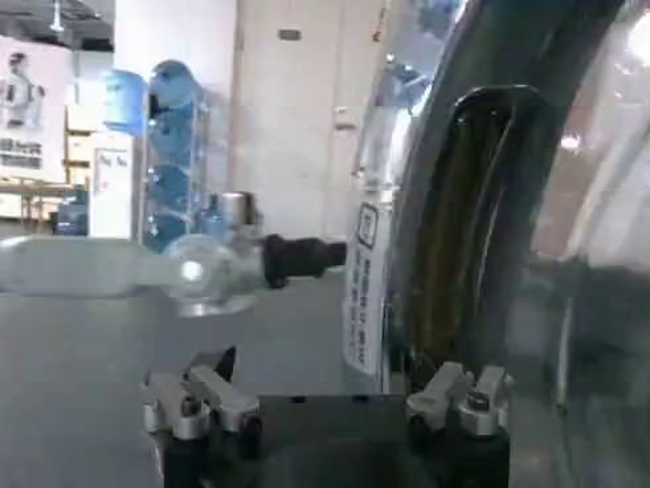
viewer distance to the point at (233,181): 347.7 centimetres.
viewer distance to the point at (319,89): 344.3 centimetres.
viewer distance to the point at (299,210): 354.5 centimetres.
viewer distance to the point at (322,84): 344.1 centimetres.
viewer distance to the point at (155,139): 281.4 centimetres.
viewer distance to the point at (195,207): 309.8 centimetres.
